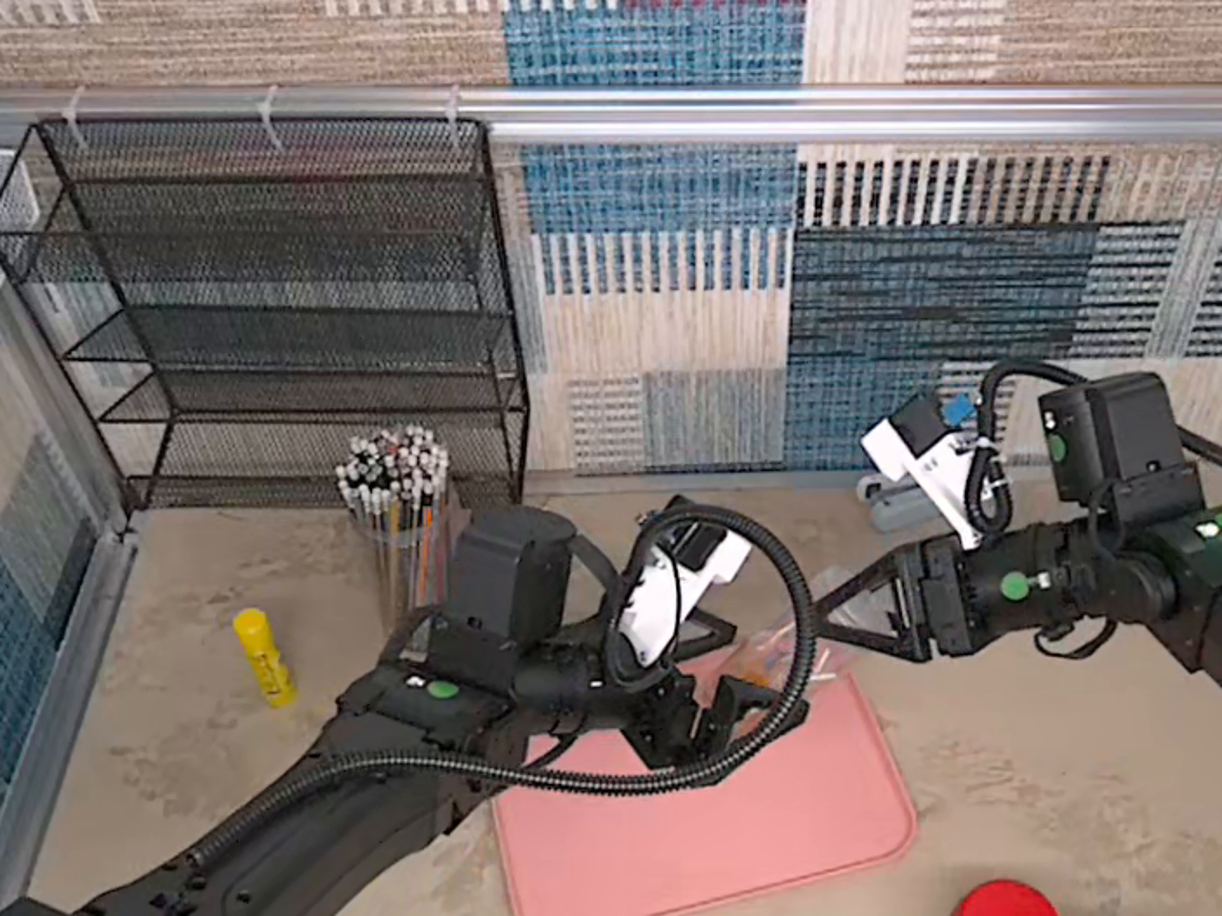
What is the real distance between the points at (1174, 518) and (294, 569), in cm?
78.3
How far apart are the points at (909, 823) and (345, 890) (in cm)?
52.5
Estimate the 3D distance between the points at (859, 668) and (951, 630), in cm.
36.9
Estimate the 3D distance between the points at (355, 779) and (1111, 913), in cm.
60.6
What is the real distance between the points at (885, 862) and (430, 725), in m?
0.455
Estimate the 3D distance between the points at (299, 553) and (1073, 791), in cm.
69.9
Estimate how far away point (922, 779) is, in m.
1.031
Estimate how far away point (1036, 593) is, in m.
0.715
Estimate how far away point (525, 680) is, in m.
0.716
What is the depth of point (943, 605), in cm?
71.4
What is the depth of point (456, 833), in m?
0.646
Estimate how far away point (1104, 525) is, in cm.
70.5
